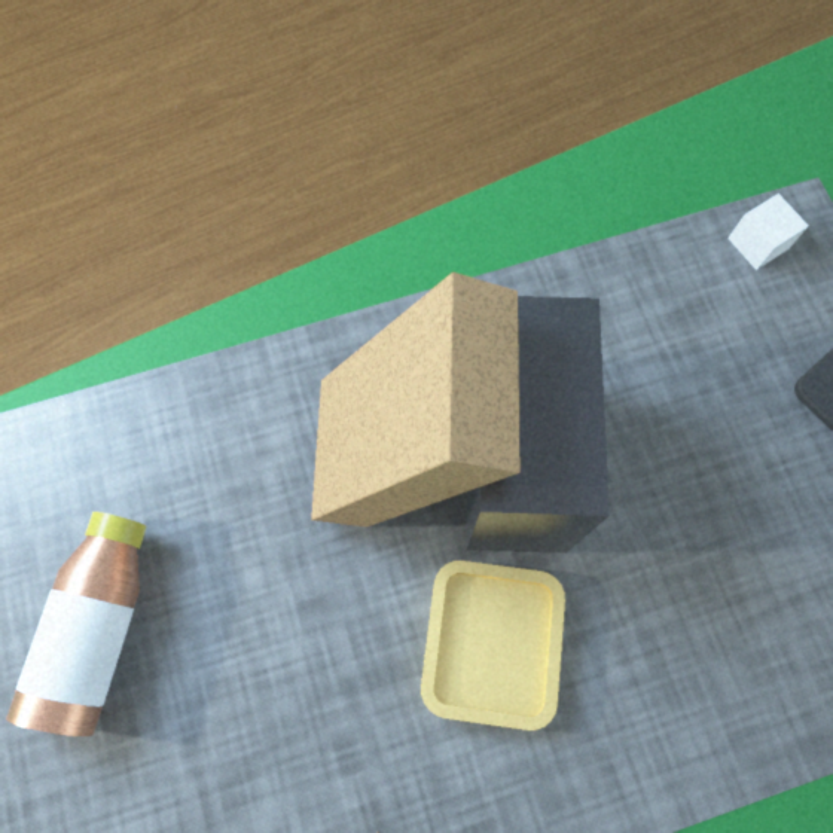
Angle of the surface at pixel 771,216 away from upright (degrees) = 90°
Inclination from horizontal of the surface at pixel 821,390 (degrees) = 0°
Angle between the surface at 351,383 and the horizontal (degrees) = 62°
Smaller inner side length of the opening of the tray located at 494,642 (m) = 0.060 m
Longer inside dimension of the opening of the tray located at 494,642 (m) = 0.070 m
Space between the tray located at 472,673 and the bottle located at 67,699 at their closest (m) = 0.161 m
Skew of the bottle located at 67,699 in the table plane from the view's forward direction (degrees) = 12°
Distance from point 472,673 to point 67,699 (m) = 0.209 m
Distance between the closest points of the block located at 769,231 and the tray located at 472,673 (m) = 0.248 m
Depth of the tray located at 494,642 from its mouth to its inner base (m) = 0.008 m
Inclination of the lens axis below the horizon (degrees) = 72°
